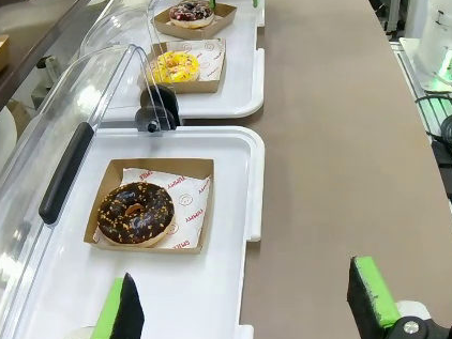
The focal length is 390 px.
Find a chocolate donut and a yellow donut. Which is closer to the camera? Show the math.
Chocolate donut: pixel (136, 213), depth ~ 45.1 cm
Yellow donut: pixel (177, 66), depth ~ 65.0 cm
Compare the depths: 45.1 < 65.0
Closer to the camera: chocolate donut
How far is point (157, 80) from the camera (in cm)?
63.2
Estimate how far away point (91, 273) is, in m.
0.434
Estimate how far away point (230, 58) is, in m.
0.697
